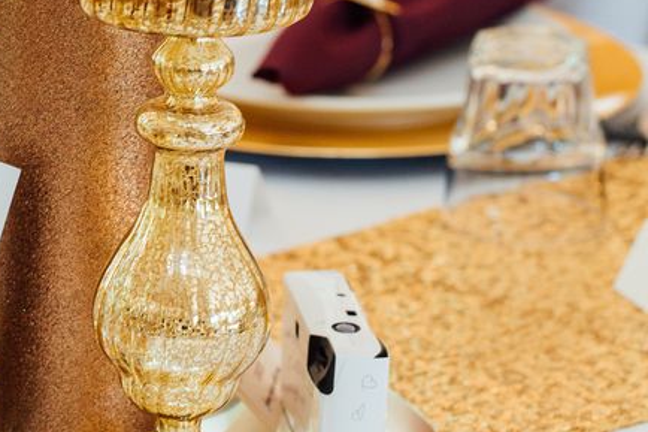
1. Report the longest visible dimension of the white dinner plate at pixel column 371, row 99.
About 0.21 m
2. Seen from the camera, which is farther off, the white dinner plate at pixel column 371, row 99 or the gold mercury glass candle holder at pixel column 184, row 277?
The white dinner plate
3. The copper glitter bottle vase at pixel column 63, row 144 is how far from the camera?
About 1.44 m
